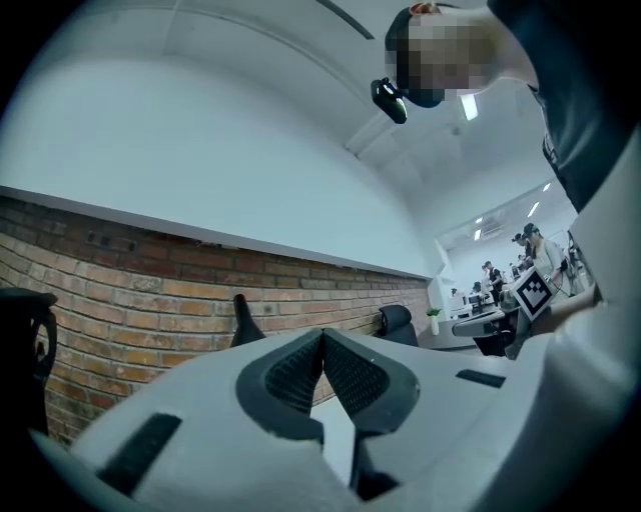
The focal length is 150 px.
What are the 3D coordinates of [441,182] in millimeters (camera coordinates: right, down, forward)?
(2221, -1373, 2209)

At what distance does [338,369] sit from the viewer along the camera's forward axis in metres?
0.081

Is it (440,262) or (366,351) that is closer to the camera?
(366,351)

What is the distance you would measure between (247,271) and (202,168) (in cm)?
44.2

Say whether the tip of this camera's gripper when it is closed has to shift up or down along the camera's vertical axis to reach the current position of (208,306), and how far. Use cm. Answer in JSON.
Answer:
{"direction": "down", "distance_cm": 12.2}

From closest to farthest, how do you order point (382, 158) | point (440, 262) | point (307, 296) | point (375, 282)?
point (307, 296) < point (375, 282) < point (382, 158) < point (440, 262)

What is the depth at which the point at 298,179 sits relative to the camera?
76.5 cm

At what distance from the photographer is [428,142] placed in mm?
1693

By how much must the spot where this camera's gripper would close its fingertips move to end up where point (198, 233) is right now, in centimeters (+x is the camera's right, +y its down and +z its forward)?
(-40.8, -12.9, 30.7)

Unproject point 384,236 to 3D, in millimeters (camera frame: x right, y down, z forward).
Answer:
(543, -172, 1244)

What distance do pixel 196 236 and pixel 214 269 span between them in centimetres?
13.9

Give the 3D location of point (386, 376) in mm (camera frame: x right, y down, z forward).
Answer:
(27, 49, 50)

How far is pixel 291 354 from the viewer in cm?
7.0

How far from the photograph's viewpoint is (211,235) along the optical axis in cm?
44.0

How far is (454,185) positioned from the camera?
202.5 cm

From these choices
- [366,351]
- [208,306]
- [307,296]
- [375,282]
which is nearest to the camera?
[366,351]

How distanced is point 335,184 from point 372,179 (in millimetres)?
925

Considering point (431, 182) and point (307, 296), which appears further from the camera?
point (431, 182)

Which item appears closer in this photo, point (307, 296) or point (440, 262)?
point (307, 296)

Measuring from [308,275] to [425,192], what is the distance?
296.6 centimetres

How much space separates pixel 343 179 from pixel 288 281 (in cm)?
90.4

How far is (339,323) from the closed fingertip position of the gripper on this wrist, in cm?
75.9

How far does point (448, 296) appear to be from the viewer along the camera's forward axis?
239.4cm

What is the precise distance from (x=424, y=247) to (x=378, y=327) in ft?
6.798

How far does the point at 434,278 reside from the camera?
2170 mm

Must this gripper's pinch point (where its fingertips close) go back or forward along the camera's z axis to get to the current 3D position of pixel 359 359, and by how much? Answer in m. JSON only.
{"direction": "back", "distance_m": 0.044}

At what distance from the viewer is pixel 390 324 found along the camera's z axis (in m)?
0.884
